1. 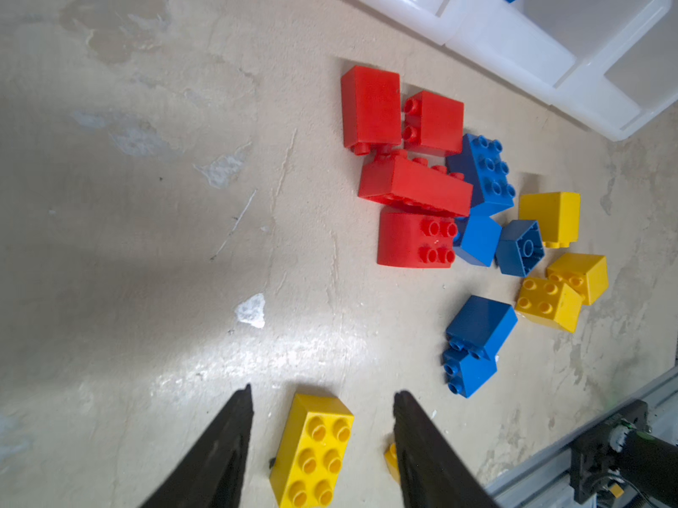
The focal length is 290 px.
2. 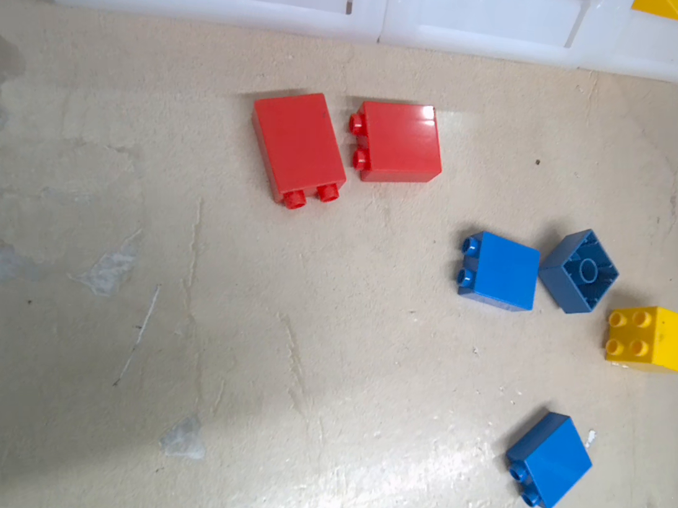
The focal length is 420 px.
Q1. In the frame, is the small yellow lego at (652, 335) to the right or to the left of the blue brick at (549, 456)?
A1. right

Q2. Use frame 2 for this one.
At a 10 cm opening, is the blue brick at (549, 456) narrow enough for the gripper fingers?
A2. yes

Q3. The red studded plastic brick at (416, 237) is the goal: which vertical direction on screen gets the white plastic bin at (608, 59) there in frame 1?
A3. down

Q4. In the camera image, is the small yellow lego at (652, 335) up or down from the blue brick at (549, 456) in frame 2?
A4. up

